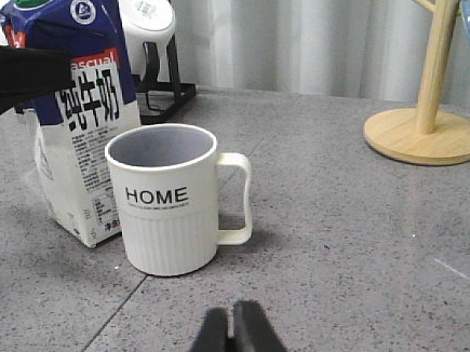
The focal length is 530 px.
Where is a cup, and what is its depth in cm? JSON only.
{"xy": [164, 211], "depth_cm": 37.8}
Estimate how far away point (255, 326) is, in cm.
10.1
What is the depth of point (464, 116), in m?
0.663
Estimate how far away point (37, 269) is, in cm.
42.9
